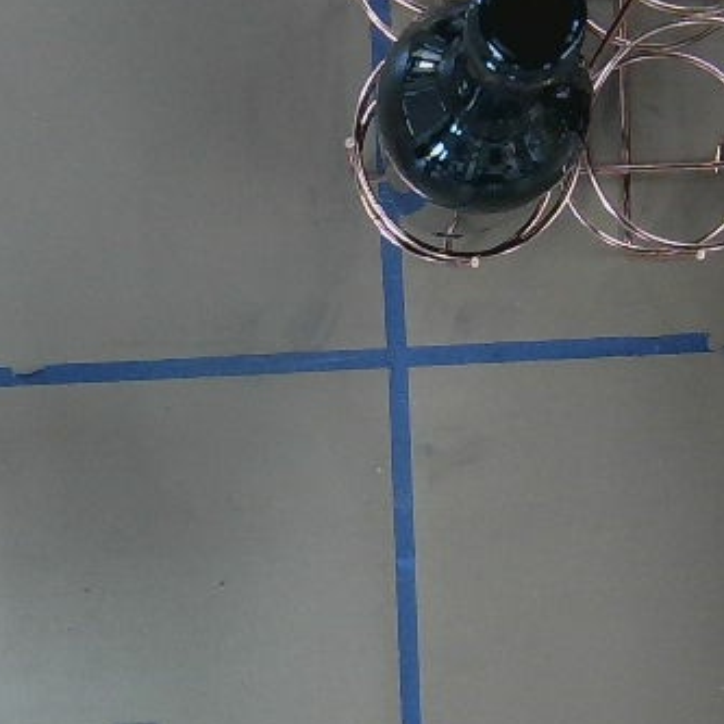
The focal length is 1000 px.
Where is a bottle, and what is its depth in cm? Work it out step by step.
Position in the image: (455, 144)
Edges: (379, 85), (590, 85)
Size in pixels = 590 − 379 = 211 px
Real size ≈ 6.8 cm
Depth = focal length × real size / size in pixels = 1000 × 6.8 / 211 = 32.2 cm
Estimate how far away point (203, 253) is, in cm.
49.1
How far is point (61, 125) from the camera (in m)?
0.48
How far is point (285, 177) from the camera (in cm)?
48.8
